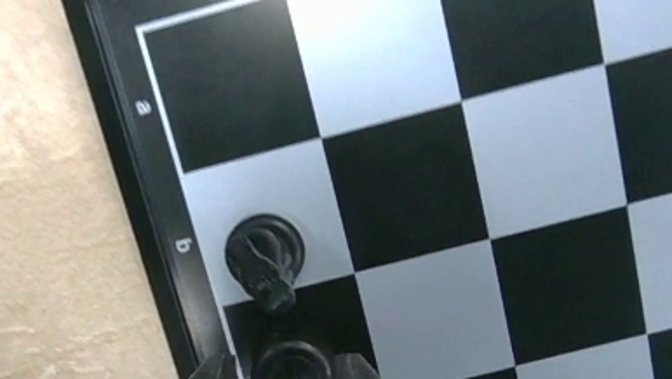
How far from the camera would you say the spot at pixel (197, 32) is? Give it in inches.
6.5 in.
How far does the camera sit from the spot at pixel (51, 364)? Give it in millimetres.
It's 190 mm away.
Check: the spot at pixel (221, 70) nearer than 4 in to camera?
No.
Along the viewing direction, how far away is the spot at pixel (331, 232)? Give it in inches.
About 6.8 in from the camera.
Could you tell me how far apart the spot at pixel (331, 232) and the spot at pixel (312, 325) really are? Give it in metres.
Close to 0.023 m.
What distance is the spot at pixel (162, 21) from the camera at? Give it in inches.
It's roughly 6.5 in from the lens.
